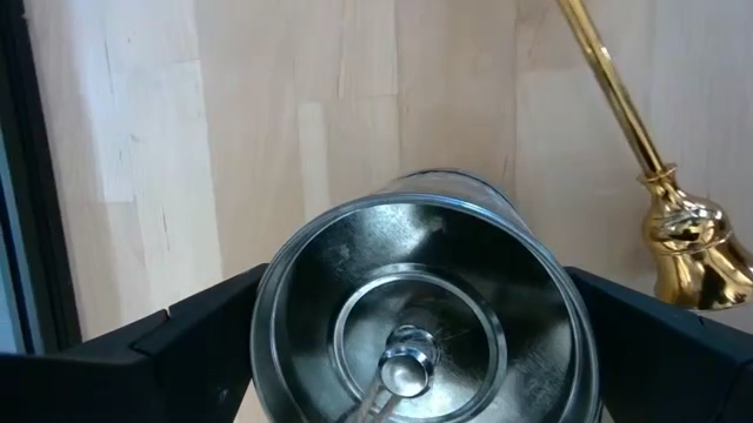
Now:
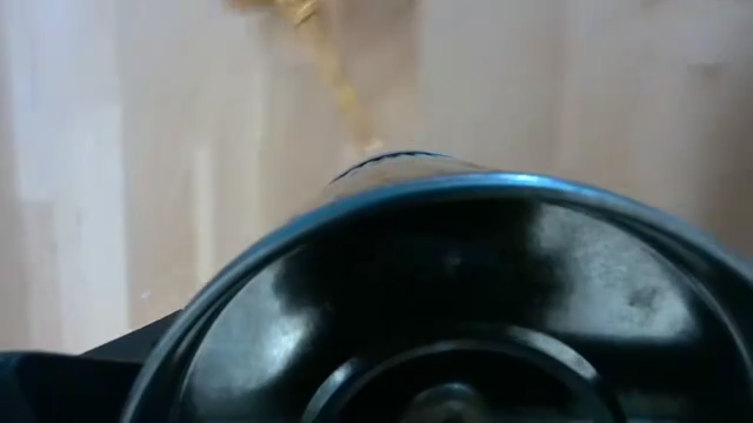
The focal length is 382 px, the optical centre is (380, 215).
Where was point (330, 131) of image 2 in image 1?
[521, 42]
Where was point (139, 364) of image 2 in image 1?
on the gripper
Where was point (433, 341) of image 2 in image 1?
moved
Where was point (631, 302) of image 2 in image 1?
moved
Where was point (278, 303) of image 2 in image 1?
moved
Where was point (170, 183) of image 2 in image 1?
[280, 154]
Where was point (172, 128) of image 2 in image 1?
[279, 73]
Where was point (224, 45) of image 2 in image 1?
out of view
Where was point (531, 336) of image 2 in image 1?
moved
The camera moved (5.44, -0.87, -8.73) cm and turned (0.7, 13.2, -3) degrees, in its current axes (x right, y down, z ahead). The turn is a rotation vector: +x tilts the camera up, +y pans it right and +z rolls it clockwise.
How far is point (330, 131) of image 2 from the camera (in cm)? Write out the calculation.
In image 1: (521, 42)
Lens distortion: small
Without the rotation = (521, 42) rotated by (-0.7, -13.2, 3) degrees = (435, 62)
Parallax in x = 435 − 330 = 105 px
Pixels from centre = 435 − 380 = 55 px
Depth = (focal length × move right − pixels from centre × move ahead) ÷ parallax = (382 × 5.44 − 55 × (-8.73)) ÷ 105 = (2078.08 − (-480.15)) ÷ 105 = 2558.23 ÷ 105 = 24.4 cm
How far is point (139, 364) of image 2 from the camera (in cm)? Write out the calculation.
In image 1: it moves with the camera, so can't triangulate
Depth by eye ≈ 5.2 cm
